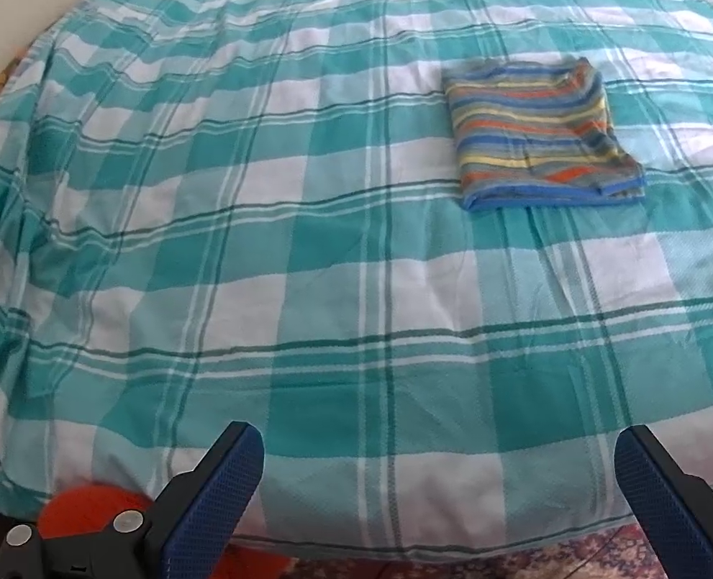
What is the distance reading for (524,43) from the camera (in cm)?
55.6

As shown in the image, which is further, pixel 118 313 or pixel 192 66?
pixel 192 66

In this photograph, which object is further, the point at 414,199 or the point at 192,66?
the point at 192,66

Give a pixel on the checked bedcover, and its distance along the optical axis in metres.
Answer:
(241,230), 0.470 metres

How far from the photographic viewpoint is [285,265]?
42.9cm

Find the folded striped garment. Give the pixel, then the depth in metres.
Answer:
(539, 140), 0.424 metres

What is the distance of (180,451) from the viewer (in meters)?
0.33

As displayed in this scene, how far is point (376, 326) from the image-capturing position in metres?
0.37

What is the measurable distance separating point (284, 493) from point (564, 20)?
75.9 centimetres

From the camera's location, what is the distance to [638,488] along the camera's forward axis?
8.6 cm

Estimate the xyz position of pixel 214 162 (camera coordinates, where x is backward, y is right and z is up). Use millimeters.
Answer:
(-546, -189, 164)

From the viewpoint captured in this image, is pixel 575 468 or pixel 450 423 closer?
pixel 575 468

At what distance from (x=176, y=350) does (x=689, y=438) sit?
0.44 meters

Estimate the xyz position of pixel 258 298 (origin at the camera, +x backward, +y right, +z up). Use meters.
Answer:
(-0.414, -0.093, -0.008)

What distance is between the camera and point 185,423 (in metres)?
0.35

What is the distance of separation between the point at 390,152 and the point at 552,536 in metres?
0.42

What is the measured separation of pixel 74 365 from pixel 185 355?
156 millimetres

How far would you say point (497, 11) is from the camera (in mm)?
626

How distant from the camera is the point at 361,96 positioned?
1.848ft
